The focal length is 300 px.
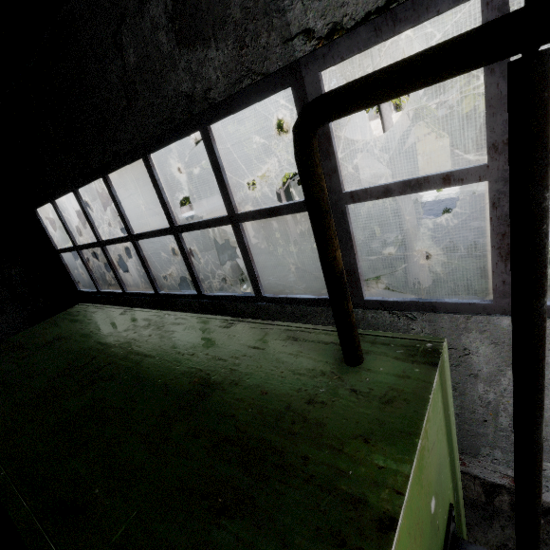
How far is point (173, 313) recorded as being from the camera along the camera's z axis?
381 centimetres

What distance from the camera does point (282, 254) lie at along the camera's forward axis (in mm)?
15615

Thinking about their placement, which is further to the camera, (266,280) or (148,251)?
(148,251)

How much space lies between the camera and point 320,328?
2512mm

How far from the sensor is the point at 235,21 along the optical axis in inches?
110

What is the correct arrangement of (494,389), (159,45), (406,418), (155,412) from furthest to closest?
(159,45)
(494,389)
(155,412)
(406,418)

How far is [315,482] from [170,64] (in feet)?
13.4

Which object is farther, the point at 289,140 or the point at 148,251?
the point at 148,251

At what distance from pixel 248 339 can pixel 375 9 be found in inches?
107

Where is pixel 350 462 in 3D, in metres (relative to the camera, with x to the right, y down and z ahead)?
(0.35, 0.86, 1.39)

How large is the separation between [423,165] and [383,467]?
2305 cm

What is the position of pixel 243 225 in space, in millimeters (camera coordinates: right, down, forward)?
(-416, -648, 3982)

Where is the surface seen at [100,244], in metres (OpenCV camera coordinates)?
(-3.65, -0.64, 6.36)

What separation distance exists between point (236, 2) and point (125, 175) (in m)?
16.5

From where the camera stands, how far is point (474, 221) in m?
12.7

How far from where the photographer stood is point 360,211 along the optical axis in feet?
62.4

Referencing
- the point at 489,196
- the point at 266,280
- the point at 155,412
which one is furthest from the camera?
the point at 266,280

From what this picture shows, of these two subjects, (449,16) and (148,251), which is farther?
(148,251)

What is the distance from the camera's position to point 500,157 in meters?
2.21

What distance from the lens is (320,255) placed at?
68.6 inches

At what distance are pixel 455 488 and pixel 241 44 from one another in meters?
4.12

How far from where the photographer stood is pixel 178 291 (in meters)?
5.59

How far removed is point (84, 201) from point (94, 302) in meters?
2.99
